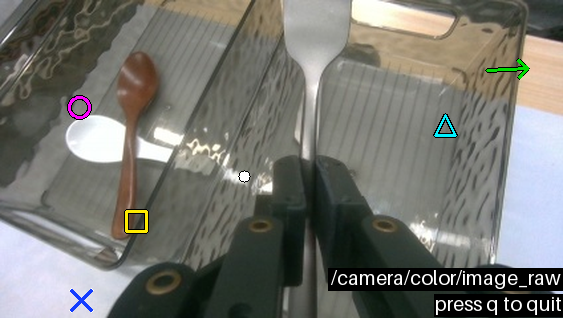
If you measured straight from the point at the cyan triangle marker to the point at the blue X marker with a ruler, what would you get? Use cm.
It's about 33.8 centimeters.
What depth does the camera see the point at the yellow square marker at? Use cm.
23.7 centimeters, roughly.
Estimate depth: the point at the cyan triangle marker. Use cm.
About 24.7 centimeters.
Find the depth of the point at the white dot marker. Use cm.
It's roughly 25.1 centimeters from the lens.
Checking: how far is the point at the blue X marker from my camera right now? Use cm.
Around 23.5 centimeters.
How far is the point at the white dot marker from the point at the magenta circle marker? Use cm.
roughly 19.2 centimeters
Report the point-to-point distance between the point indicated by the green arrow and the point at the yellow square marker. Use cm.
~36.4 centimeters
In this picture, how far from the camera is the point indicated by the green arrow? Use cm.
25.4 centimeters.
